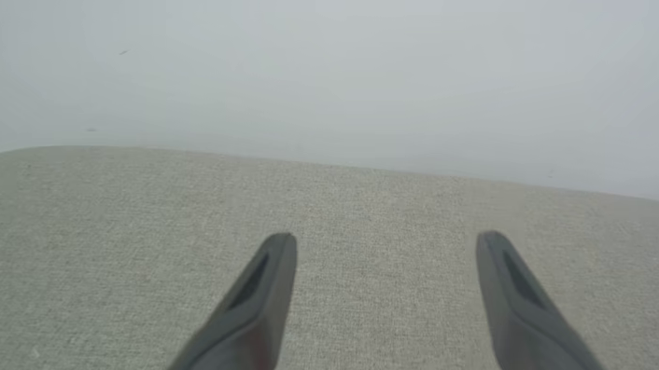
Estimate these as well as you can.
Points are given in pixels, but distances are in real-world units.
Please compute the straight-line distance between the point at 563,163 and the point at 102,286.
57.9 cm.
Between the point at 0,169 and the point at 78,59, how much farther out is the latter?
16.8 cm.
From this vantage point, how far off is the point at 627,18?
52.1 cm.
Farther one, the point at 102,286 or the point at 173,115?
The point at 173,115.
